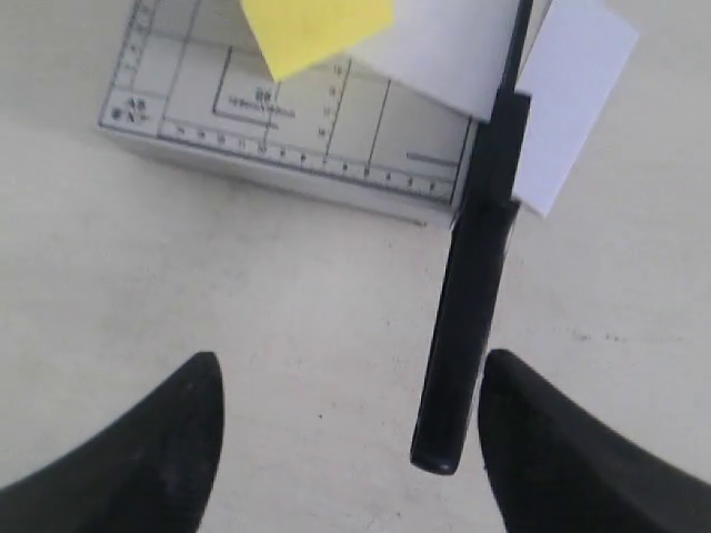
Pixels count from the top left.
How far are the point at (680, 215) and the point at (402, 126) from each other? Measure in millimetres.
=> Approximately 144 millimetres.
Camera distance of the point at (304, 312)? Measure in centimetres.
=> 27.9 centimetres.
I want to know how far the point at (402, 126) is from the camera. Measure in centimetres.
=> Roughly 25.0 centimetres from the viewpoint.
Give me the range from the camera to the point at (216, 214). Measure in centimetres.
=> Close to 29.3 centimetres.
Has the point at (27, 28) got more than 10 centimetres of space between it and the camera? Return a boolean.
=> true
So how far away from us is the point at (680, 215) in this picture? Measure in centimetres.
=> That's 27.0 centimetres.
